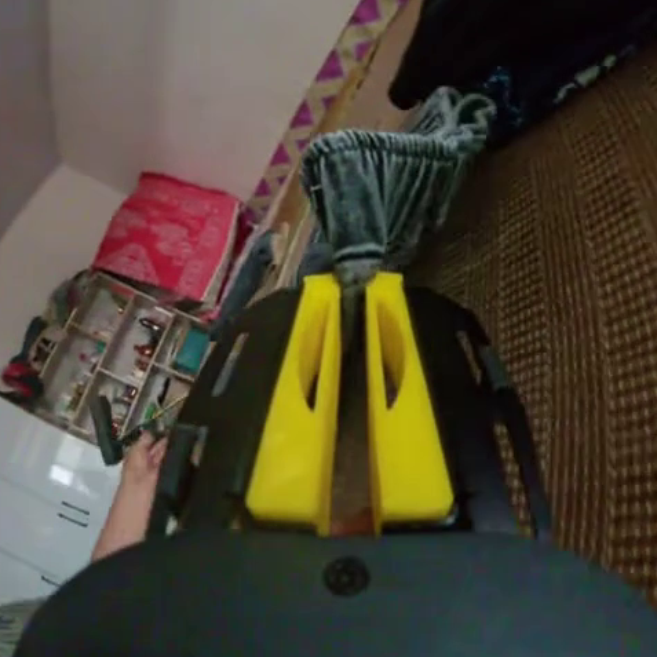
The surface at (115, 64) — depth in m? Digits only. 2.05
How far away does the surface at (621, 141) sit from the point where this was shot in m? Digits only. 0.17
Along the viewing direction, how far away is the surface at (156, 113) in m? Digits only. 2.39
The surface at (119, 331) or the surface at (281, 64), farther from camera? surface at (119, 331)
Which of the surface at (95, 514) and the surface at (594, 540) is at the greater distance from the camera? surface at (95, 514)
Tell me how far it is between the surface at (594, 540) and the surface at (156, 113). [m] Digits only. 3.09
